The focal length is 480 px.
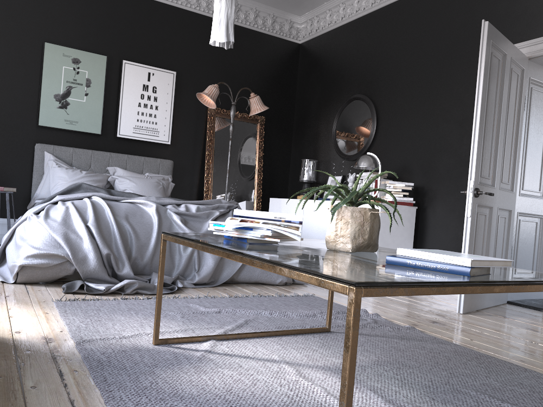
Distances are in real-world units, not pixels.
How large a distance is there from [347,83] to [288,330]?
4978 millimetres

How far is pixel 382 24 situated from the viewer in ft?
21.1

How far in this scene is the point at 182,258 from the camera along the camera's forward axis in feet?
13.6

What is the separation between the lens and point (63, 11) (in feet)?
20.6

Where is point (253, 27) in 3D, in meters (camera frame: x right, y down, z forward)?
(-0.29, -2.77, 7.63)

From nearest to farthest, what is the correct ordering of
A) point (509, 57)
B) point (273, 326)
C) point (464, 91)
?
point (273, 326), point (509, 57), point (464, 91)

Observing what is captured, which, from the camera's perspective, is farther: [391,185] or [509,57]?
[391,185]

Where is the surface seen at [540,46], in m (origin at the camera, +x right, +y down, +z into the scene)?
(2.52, -1.47, 4.53)

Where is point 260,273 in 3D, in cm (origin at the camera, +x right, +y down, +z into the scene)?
(-10, 65, 445)

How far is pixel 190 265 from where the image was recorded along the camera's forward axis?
13.8 ft

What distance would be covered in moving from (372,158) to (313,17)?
330 centimetres

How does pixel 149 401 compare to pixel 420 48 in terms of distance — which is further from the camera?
pixel 420 48

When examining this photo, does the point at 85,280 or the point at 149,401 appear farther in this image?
the point at 85,280

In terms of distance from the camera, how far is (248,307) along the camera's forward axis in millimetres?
3431

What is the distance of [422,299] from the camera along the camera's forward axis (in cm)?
440

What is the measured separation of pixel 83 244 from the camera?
12.1ft

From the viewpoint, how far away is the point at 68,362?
2.03 meters

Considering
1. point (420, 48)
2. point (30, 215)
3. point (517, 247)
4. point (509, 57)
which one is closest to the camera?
point (30, 215)

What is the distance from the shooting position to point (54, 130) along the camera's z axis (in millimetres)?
6252

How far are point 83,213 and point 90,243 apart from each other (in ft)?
1.17

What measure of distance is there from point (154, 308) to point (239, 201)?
440 centimetres

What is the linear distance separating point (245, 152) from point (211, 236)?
5340 mm

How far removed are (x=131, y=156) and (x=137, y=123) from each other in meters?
0.50
